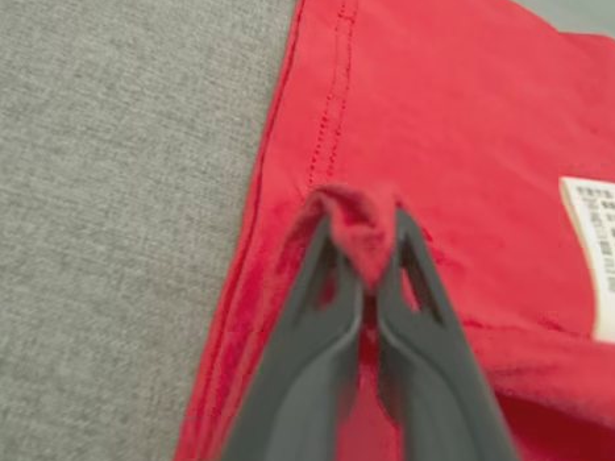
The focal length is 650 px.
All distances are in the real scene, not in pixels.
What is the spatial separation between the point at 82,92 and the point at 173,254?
48 millimetres

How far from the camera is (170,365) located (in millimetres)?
124

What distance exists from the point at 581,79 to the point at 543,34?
0.027 metres

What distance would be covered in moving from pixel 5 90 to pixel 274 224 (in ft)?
0.221

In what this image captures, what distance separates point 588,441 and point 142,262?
0.106 m

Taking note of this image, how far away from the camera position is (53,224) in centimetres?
13.1

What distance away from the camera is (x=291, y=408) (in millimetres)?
70

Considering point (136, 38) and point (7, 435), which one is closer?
point (7, 435)

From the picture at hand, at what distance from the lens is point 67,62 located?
0.156 metres

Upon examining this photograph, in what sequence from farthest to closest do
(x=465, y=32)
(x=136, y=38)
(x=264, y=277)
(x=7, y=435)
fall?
(x=465, y=32), (x=136, y=38), (x=264, y=277), (x=7, y=435)

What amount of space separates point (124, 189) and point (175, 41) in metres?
0.054

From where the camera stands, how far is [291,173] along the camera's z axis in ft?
0.517

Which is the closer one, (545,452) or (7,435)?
(7,435)

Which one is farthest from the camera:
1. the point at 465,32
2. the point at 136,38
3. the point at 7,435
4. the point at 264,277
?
the point at 465,32

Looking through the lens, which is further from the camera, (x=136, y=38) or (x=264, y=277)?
(x=136, y=38)

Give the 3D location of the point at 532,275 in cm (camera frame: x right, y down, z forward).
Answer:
(6.3, 1.2, 17.5)

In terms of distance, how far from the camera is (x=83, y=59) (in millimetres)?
159

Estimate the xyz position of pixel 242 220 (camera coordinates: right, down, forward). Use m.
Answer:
(-0.014, -0.003, 0.148)

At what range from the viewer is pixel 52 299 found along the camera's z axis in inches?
4.85

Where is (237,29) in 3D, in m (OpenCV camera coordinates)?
(-0.020, -0.060, 0.188)

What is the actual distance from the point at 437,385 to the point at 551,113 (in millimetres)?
186

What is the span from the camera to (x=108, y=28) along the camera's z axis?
0.553ft

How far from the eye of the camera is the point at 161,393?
0.121 meters
